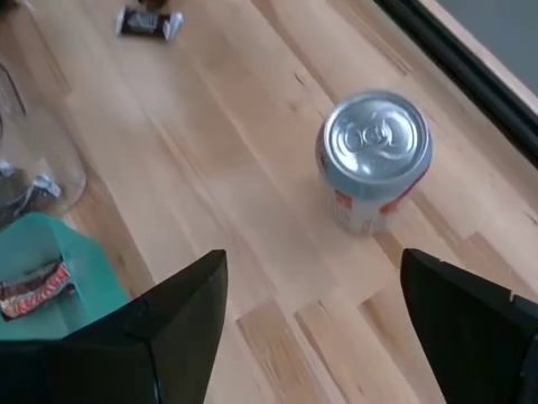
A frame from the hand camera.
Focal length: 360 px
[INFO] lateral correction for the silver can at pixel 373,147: 3.6cm right
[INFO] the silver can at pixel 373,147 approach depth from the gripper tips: 9.3cm
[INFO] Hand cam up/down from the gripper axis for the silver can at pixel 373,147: up
